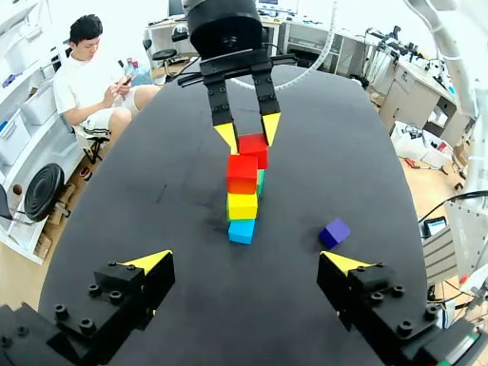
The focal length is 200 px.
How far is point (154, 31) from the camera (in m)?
2.094
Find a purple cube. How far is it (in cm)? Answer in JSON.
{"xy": [334, 234], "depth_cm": 25.4}
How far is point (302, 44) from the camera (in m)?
2.141
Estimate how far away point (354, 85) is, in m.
0.631
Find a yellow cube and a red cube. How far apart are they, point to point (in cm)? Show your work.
Yellow cube: pixel (241, 204), depth ≈ 21.4 cm
Red cube: pixel (241, 166), depth ≈ 20.6 cm
Difference in the image plane ≈ 4.0 cm
Depth difference = 21.4 − 20.6 = 0.8 cm
Total distance = √(difference in the image plane² + depth difference²) = √(4.0² + 0.8²) = 4.1 cm
